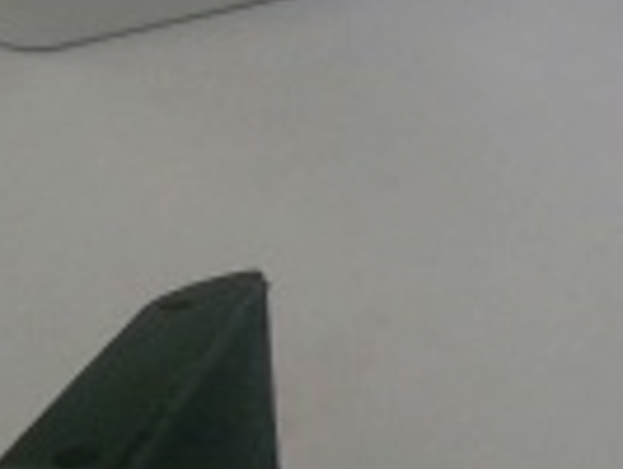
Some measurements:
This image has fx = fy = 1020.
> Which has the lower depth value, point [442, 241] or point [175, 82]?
Point [442, 241].
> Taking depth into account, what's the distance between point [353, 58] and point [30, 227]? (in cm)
9.2cm.
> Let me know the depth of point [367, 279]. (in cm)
21.4cm.
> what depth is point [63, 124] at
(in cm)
25.5cm.
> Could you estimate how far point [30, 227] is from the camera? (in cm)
23.0cm.
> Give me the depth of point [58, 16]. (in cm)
27.1cm.
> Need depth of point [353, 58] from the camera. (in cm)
27.0cm.
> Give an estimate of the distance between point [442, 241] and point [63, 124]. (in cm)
9.6cm.
